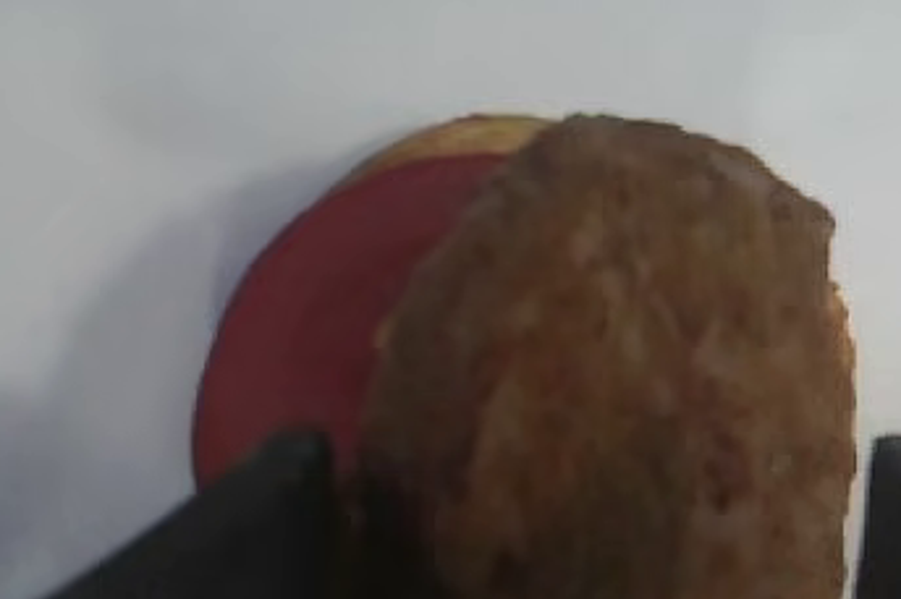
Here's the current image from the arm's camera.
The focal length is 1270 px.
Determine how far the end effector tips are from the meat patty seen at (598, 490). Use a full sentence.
Measured from the fingertips, the meat patty seen at (598, 490) is 10mm away.
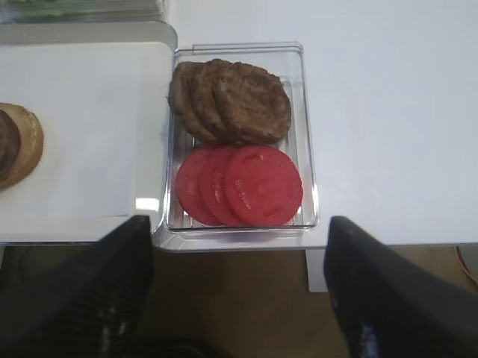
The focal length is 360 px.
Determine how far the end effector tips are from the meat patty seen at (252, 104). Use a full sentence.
Measured from the fingertips, the meat patty seen at (252, 104) is 253mm away.
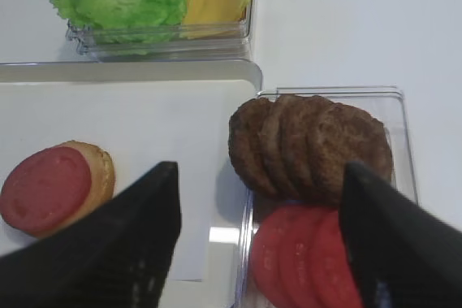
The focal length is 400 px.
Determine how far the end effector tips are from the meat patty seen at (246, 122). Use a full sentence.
Measured from the fingertips, the meat patty seen at (246, 122) is 199mm away.
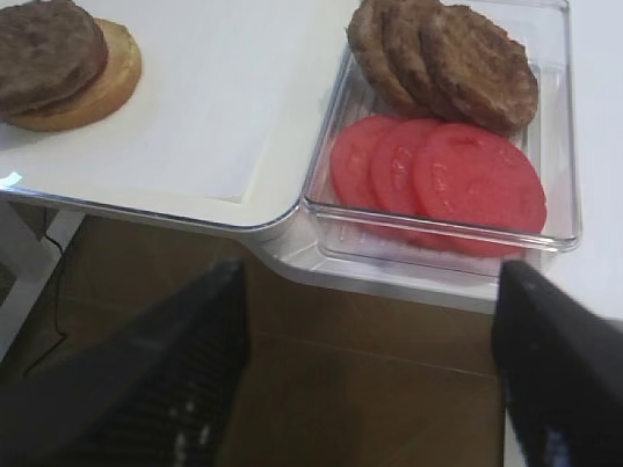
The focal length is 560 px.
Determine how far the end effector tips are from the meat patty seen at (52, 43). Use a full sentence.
Measured from the fingertips, the meat patty seen at (52, 43) is 321mm away.
